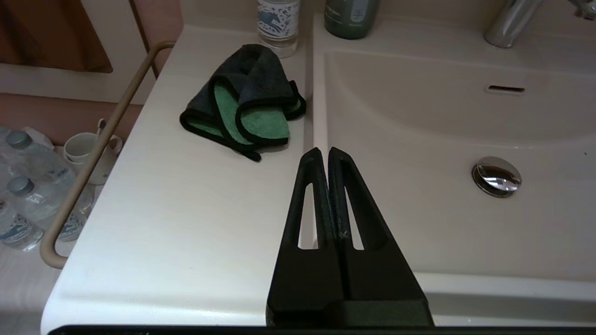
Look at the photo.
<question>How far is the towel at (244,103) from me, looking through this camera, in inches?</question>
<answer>~14.2 inches.</answer>
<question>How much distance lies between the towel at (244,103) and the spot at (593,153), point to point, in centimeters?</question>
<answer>~55.6 centimeters.</answer>
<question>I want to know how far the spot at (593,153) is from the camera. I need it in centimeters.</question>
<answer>~48.2 centimeters.</answer>
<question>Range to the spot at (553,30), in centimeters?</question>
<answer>~52.1 centimeters.</answer>
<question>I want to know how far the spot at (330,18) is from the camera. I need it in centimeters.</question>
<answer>~43.9 centimeters.</answer>
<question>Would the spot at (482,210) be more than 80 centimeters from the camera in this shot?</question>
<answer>No.</answer>
